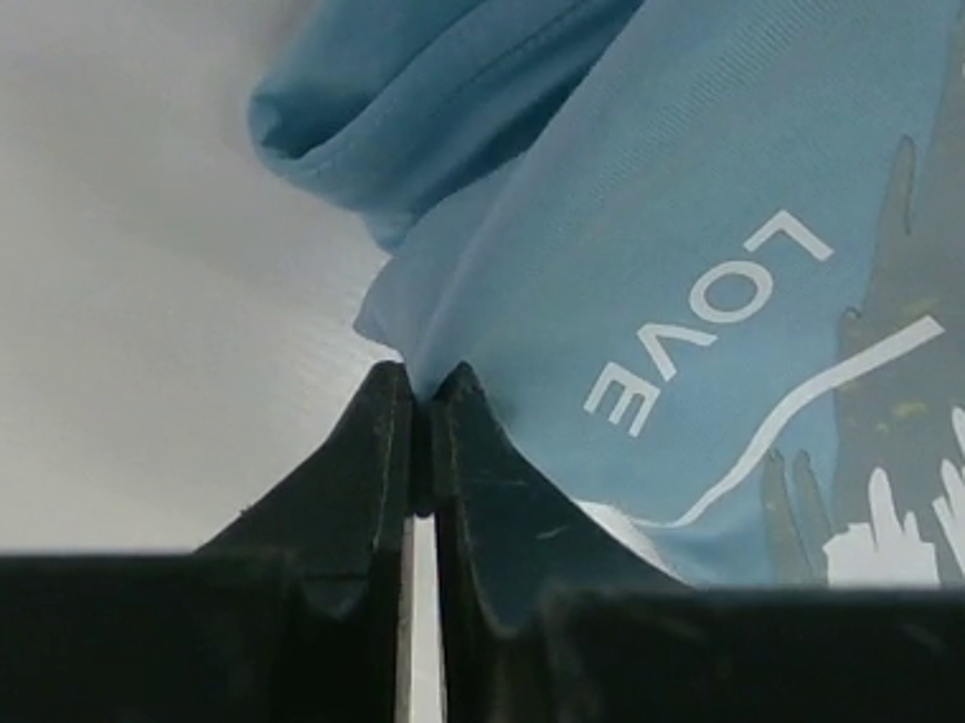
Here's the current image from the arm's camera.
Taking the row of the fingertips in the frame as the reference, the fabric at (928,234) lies above it.
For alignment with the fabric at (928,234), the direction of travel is right.
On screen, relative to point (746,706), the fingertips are higher.
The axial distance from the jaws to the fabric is 2.7 centimetres.
